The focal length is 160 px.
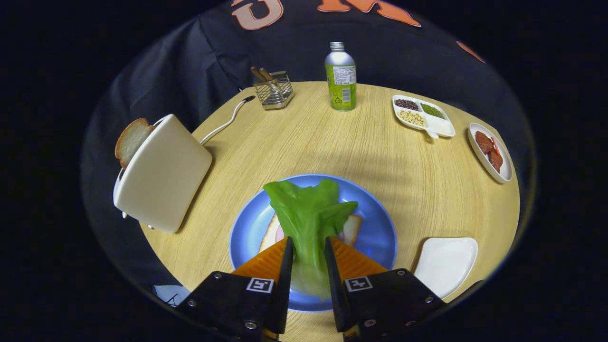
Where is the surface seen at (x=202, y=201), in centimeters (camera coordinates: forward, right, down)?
(25.7, -21.3, 5.5)

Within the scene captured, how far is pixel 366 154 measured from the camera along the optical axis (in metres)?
0.258

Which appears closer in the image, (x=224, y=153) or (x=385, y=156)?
(x=385, y=156)

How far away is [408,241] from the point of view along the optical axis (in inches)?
6.32

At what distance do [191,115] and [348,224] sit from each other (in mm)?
1028

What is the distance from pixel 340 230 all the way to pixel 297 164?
0.155 meters

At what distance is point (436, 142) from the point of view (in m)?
0.238

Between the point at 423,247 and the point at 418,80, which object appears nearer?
the point at 423,247

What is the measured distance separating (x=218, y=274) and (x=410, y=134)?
1.227ft

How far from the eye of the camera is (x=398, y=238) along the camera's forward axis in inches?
6.60

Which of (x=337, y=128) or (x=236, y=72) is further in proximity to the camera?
(x=236, y=72)

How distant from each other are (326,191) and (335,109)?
0.902 ft

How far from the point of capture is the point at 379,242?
0.516 feet

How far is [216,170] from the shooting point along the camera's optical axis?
302 millimetres

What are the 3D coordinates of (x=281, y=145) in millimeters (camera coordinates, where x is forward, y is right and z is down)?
(308, -55, -74)

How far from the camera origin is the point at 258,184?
0.259 m

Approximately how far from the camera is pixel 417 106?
0.967ft

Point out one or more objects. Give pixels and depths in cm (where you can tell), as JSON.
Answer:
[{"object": "empty white tray", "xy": [446, 263]}, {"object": "metal bottle", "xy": [340, 78], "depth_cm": 25.4}, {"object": "wire basket", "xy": [274, 90]}, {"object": "leafy greens", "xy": [308, 209], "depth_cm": 15.3}, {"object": "blue plate", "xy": [375, 232], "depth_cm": 16.7}, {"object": "cream toaster", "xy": [164, 173]}]
